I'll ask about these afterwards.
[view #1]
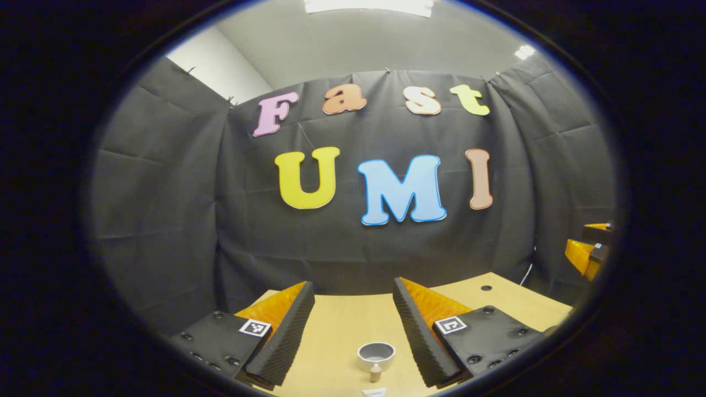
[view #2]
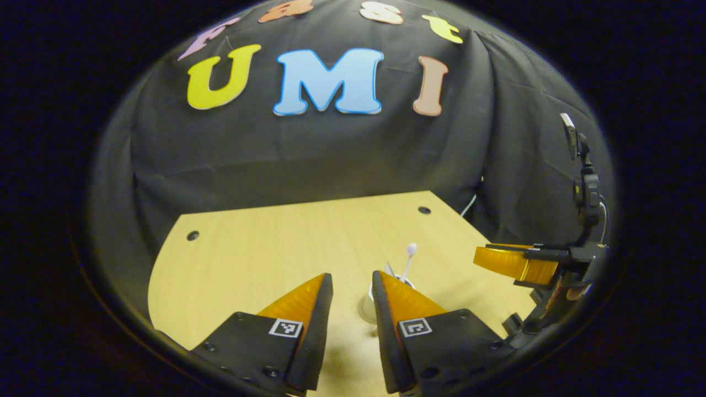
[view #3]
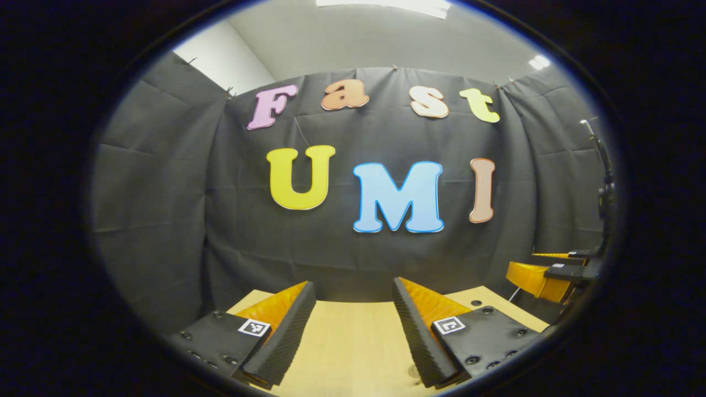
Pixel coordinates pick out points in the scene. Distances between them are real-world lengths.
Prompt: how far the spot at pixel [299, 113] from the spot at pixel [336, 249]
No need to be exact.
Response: Close to 0.88 m.

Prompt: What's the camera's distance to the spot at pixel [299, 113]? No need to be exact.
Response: About 0.88 m from the camera.

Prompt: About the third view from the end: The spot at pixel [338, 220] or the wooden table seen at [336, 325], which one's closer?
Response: The wooden table seen at [336, 325], I think.

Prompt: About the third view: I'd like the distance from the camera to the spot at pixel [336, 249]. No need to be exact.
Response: Estimated at 0.78 m.

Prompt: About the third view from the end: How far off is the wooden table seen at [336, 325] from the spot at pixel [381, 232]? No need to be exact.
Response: approx 0.53 m

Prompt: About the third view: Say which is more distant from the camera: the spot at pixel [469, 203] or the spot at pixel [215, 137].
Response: Farther: the spot at pixel [215, 137]

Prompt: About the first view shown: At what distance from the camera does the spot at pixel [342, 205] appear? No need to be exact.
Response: Approximately 0.89 m.

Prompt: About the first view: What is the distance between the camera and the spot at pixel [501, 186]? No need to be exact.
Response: The depth is 0.75 m.

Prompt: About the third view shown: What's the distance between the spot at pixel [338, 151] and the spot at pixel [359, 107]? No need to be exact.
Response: approx 0.33 m

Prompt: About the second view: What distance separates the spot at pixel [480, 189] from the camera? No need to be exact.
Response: Looks like 0.73 m.

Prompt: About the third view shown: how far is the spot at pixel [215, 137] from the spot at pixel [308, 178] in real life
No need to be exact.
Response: Best guess: 0.85 m.

